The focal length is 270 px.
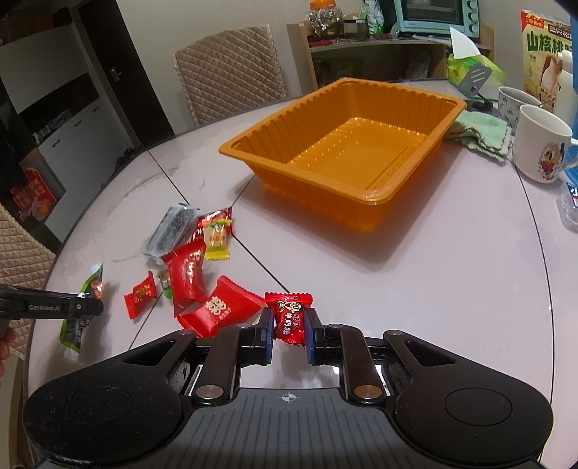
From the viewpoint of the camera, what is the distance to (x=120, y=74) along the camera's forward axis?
2.07 metres

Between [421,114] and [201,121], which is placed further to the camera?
[201,121]

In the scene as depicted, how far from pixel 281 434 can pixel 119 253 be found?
376 mm

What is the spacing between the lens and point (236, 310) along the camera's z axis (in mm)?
212

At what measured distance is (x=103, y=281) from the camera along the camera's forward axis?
303mm

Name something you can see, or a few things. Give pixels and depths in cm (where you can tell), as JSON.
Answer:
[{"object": "small red candy", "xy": [289, 316], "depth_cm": 13.7}, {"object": "snack box", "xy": [546, 51]}, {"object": "green cloth", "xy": [479, 133], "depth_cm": 27.4}, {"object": "orange tray", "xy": [376, 196], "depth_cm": 18.3}, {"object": "yellow candy", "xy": [216, 240], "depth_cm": 27.4}]

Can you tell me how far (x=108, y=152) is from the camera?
89.16 inches

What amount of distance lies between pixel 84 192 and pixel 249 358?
2.64 metres

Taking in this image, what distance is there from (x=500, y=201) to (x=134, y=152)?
322.4 centimetres

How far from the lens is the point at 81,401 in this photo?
4.2cm

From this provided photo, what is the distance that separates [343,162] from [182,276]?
24.0 cm

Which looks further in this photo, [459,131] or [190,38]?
[190,38]

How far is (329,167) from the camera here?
33.3cm

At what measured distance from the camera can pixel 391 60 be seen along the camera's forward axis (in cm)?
107.8

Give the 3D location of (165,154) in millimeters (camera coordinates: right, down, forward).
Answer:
(-264, -203, 513)

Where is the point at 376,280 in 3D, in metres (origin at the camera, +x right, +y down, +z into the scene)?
(0.075, 0.026, 0.220)

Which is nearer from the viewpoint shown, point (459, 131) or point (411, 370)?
point (411, 370)

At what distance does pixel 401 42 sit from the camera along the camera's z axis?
73.8 cm
